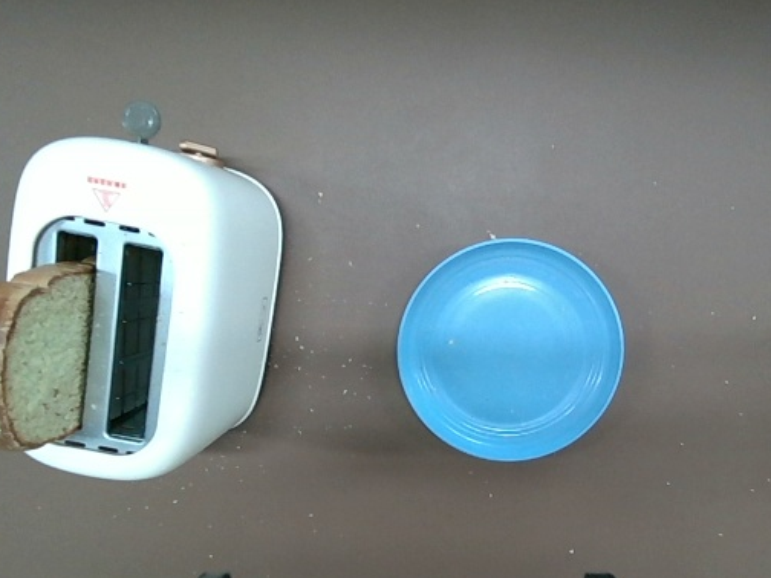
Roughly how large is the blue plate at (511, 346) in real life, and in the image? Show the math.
Physical size ≈ 19.7 cm
Edges: (398, 350), (623, 350)
Size in the image = 623 - 398 = 225 px
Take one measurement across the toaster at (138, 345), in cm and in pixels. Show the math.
Physical size ≈ 21.5 cm
Edges: (129, 478), (152, 146)
Size in the image = sqrt((152 - 129)^2 + (478 - 146)^2) = 333 px
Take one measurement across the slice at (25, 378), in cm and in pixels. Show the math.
Physical size ≈ 10.2 cm
Edges: (20, 448), (35, 268)
Size in the image = sqrt((35 - 20)^2 + (448 - 268)^2) = 181 px
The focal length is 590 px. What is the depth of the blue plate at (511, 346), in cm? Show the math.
Depth = focal length * physical size / size in the image = 590 * 19.7 / 225 = 51.7 cm
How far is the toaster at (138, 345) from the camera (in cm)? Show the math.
Depth = focal length * physical size / size in the image = 590 * 21.5 / 333 = 38.1 cm
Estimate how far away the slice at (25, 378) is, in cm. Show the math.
Depth = focal length * physical size / size in the image = 590 * 10.2 / 181 = 33.2 cm
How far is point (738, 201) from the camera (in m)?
0.522
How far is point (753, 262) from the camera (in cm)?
53.1
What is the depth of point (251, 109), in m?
0.503
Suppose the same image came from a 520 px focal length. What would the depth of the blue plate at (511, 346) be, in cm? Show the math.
Depth = focal length * physical size / size in the image = 520 * 19.7 / 225 = 45.5 cm
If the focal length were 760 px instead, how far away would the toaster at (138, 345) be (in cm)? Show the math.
Depth = focal length * physical size / size in the image = 760 * 21.5 / 333 = 49.1 cm
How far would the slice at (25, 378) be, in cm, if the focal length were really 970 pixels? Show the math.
Depth = focal length * physical size / size in the image = 970 * 10.2 / 181 = 54.7 cm
